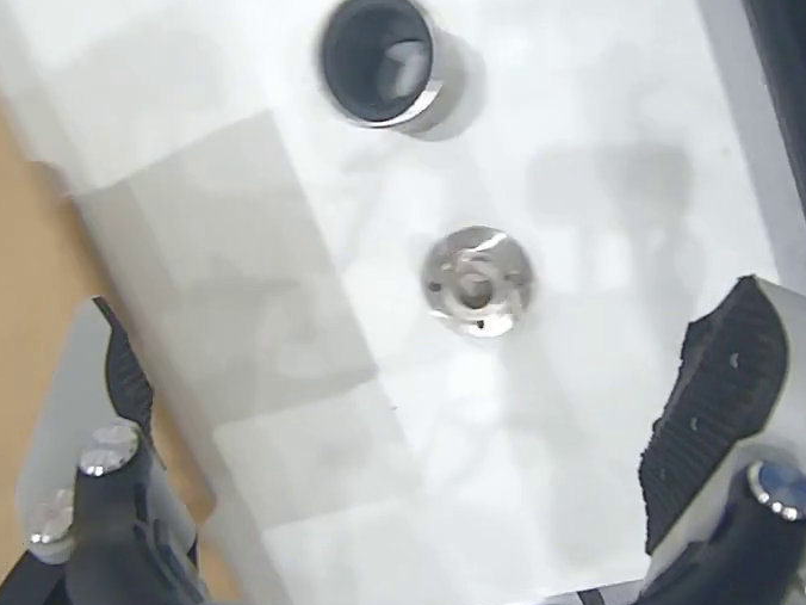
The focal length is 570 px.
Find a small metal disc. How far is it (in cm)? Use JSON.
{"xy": [481, 285], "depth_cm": 29.2}
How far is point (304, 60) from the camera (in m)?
0.285
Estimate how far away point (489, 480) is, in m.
0.315
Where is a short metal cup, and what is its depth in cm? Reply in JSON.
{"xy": [386, 65], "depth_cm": 25.2}
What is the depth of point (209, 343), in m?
0.331
